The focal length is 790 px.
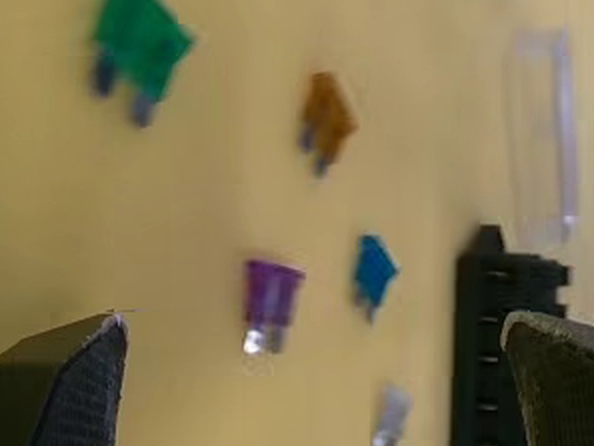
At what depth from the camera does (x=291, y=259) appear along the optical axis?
19.6cm

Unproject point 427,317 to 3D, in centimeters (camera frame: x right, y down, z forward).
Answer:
(4.7, 3.4, 29.0)

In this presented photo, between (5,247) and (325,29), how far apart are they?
0.412 ft

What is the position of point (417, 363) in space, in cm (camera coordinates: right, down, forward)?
(4.2, 4.9, 28.0)

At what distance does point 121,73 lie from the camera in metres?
0.139

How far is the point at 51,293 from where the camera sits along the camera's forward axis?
0.121m

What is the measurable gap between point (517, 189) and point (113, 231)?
1.011 ft

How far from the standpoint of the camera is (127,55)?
14.0cm

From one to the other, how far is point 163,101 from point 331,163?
7.5 cm

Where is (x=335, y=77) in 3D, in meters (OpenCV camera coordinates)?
(0.010, -0.040, 0.218)

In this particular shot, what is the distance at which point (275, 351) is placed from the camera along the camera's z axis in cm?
18.8

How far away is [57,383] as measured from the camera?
6.9 centimetres

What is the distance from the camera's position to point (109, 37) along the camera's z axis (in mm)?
135

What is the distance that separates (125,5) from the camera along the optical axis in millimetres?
137

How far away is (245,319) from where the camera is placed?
0.577 feet

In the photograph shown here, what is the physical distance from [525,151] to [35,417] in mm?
381
